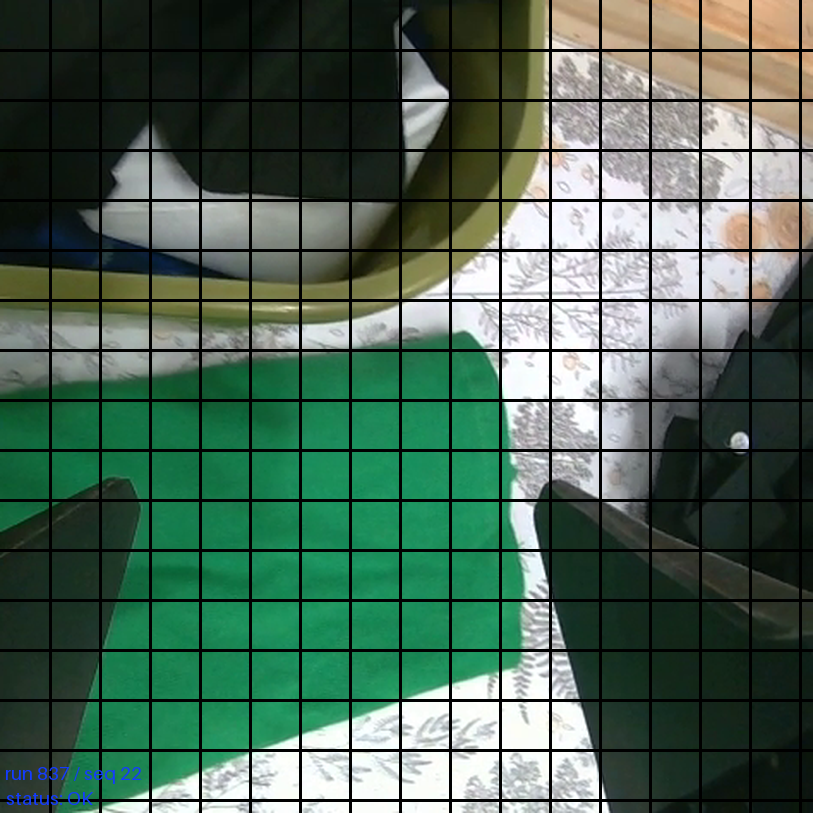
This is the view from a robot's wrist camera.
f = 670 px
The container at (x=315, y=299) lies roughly 1.9 inches from the fingertips.
